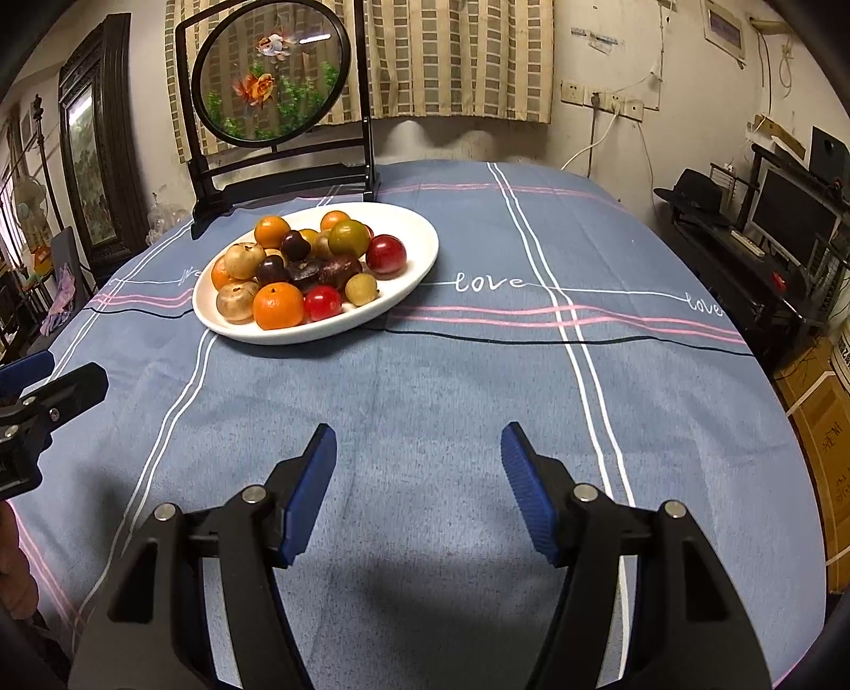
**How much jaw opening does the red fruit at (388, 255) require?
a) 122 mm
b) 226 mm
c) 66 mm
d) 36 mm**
d)

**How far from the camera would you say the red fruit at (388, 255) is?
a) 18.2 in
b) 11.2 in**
b)

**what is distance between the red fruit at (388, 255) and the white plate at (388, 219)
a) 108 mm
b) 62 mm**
a)

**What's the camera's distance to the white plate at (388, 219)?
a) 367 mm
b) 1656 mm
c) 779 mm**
a)

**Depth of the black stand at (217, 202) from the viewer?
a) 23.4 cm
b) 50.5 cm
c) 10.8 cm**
b)

